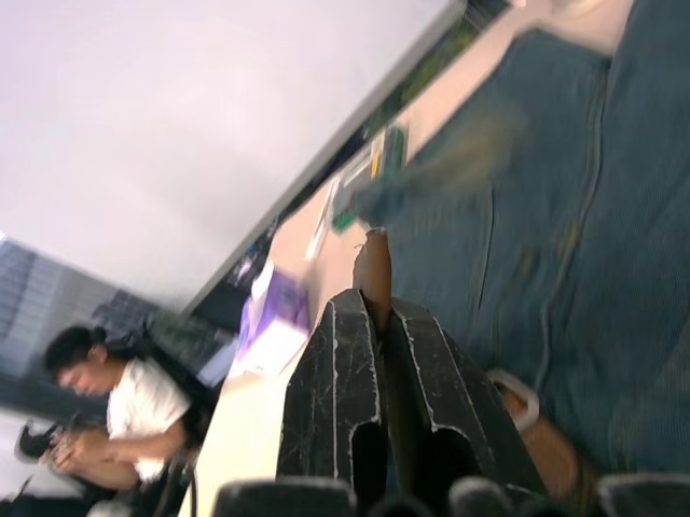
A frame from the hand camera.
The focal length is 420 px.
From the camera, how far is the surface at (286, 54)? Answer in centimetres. 70.3 cm
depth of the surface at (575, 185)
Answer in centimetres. 27.9 cm
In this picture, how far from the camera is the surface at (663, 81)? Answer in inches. 10.0 in
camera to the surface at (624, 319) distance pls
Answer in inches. 8.7 in
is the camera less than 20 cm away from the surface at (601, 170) No
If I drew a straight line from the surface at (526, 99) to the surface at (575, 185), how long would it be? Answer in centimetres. 12.3 cm
